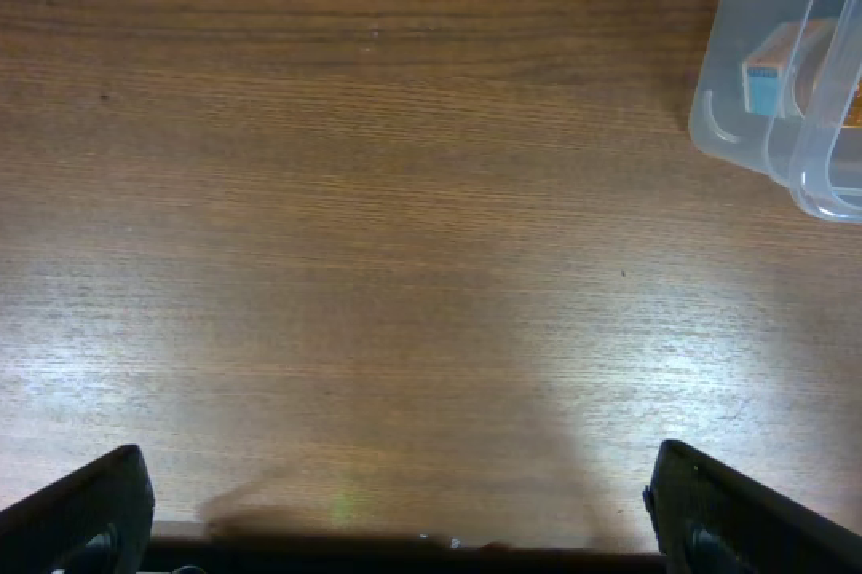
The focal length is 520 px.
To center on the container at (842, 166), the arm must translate right.
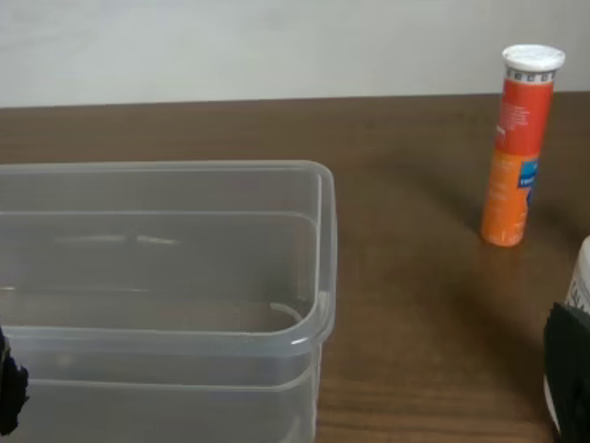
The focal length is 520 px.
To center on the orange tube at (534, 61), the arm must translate right.
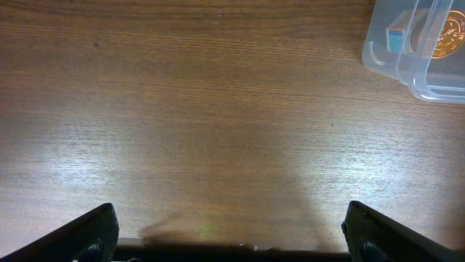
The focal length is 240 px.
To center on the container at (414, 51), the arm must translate right.
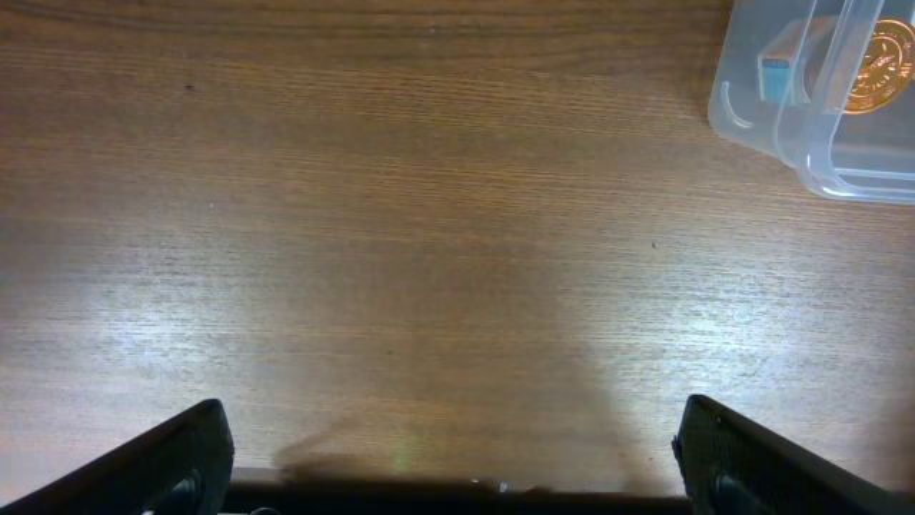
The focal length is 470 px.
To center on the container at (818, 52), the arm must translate right.
